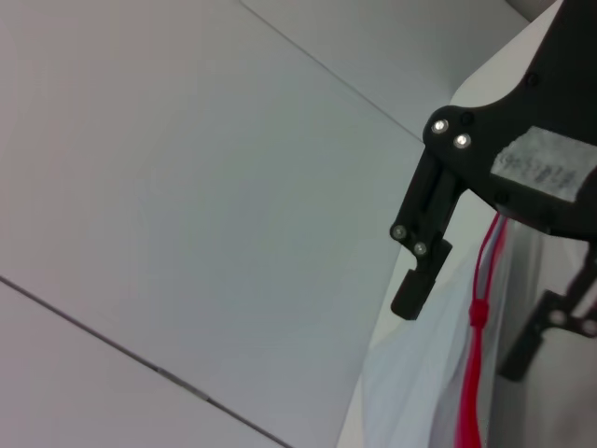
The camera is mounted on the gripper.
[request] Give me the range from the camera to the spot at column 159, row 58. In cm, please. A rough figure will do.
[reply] ~61 cm
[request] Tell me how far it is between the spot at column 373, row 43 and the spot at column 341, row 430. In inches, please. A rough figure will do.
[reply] ~20 in
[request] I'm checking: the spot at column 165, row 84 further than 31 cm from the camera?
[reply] yes
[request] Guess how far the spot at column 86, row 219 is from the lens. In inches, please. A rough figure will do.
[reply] ~20 in
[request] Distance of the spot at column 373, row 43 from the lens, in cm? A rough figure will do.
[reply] ~79 cm
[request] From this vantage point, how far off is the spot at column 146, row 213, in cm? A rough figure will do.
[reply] ~54 cm
